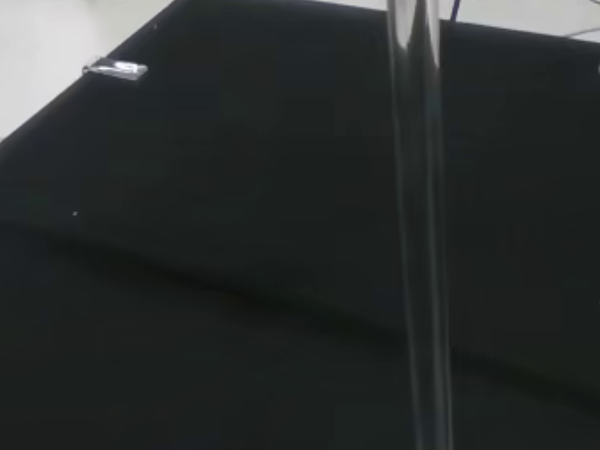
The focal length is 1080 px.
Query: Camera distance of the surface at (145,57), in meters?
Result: Somewhere near 0.797 meters.
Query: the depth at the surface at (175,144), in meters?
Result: I'd say 0.702 meters.
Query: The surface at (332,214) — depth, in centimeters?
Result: That's 63.6 centimeters.
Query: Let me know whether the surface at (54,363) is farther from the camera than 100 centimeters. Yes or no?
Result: No
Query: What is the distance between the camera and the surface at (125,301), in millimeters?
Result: About 582 millimeters from the camera.
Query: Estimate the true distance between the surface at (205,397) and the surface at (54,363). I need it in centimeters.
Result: Roughly 8.2 centimeters.
